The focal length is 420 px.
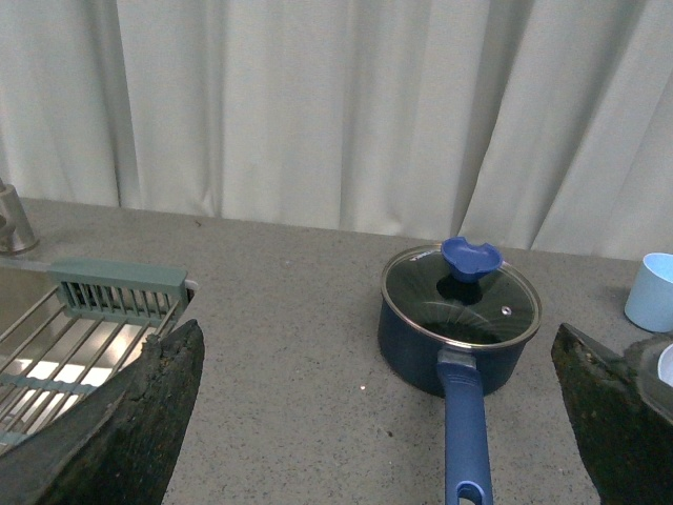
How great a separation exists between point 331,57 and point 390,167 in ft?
0.605

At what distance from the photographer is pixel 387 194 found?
26.99 inches

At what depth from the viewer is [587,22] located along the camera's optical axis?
52.7cm

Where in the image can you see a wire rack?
[63, 348]

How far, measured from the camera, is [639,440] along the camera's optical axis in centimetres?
7.3

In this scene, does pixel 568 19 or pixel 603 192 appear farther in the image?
pixel 603 192

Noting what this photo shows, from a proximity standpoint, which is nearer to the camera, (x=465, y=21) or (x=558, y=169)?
(x=465, y=21)

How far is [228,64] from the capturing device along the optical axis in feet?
1.948

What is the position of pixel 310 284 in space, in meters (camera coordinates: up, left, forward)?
(-0.036, 0.036, 0.591)

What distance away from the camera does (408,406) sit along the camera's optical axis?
1.405 ft

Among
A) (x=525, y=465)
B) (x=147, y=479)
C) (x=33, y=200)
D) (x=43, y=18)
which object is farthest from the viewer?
(x=33, y=200)

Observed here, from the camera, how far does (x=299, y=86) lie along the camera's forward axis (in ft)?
1.947

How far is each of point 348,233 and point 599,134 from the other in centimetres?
39.4

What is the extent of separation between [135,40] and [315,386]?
52.3 centimetres

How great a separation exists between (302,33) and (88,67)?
1.086 ft

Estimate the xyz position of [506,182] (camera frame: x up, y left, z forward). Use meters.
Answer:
(0.116, -0.258, 0.635)

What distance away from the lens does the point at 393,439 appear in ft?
1.296

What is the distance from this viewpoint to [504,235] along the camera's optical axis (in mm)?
701

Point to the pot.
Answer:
(460, 331)
